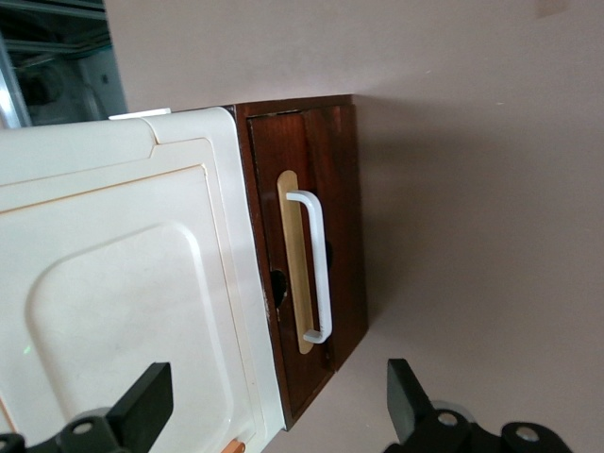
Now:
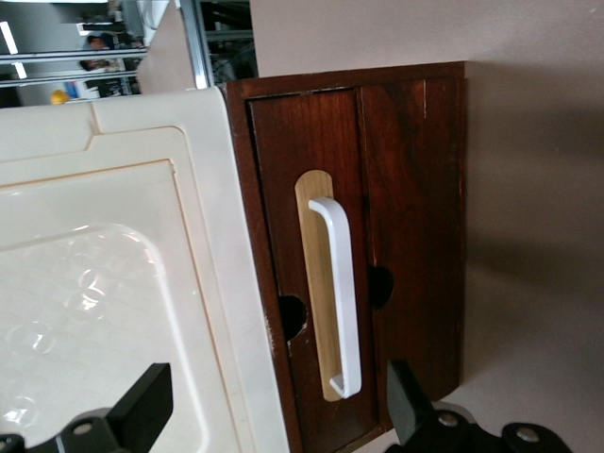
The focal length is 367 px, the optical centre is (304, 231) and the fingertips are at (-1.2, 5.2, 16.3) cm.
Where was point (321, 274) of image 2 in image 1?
[294, 250]
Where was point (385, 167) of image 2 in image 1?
[323, 167]
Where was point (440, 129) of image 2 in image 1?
[347, 140]
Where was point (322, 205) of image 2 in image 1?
[302, 195]
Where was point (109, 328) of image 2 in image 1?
[163, 316]
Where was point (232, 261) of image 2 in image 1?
[242, 246]
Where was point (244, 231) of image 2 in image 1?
[248, 220]
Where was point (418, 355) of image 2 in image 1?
[348, 307]
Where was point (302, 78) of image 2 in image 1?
[275, 103]
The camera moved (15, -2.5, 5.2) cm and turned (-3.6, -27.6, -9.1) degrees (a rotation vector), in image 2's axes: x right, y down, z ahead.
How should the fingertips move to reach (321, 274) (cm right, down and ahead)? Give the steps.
In image 1: (294, 250)
Lens distortion: small
Corrected for the turn = (294, 250) rotated by (3.6, 27.6, 9.1) degrees = (481, 241)
Disparity in x = 481 - 321 = 160 px
Pixels from centre = 481 - 304 = 177 px
Depth = (focal length × move right - pixels from centre × move ahead) / disparity = (367 × 15 - 177 × 5.2) / 160 = (5505 - 920.4) / 160 = 4584.6 / 160 = 28.7 cm
Right of the camera = (x - centre x) × depth / focal length = (321 - 304) × 28.7 / 367 = 1.3 cm
Down from the camera = (y - centre y) × depth / focal length = (274 - 231) × 28.7 / 367 = 3.4 cm
From the fingertips = (right, down, depth) - fingertips = (1.3, 3.4, 28.7) - (-1.2, 5.2, 16.3) = (2.5, -1.8, 12.4) cm
Would closing now pinch that exact spot? no
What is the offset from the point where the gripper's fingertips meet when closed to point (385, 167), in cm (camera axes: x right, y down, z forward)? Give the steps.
In image 1: (323, 167)
Lens distortion: small
Corrected for the turn = (323, 167) rotated by (3.6, 27.6, 9.1) degrees = (537, 150)
Disparity in x = 537 - 385 = 152 px
Pixels from centre = 537 - 304 = 233 px
Depth = (focal length × move right - pixels from centre × move ahead) / disparity = (367 × 15 - 233 × 5.2) / 152 = (5505 - 1211.6) / 152 = 4293.4 / 152 = 28.2 cm
Right of the camera = (x - centre x) × depth / focal length = (385 - 304) × 28.2 / 367 = 6.2 cm
Down from the camera = (y - centre y) × depth / focal length = (167 - 231) × 28.2 / 367 = -4.9 cm
From the fingertips = (right, down, depth) - fingertips = (6.2, -4.9, 28.2) - (-1.2, 5.2, 16.3) = (7.4, -10.1, 11.9) cm
Would closing now pinch that exact spot? no
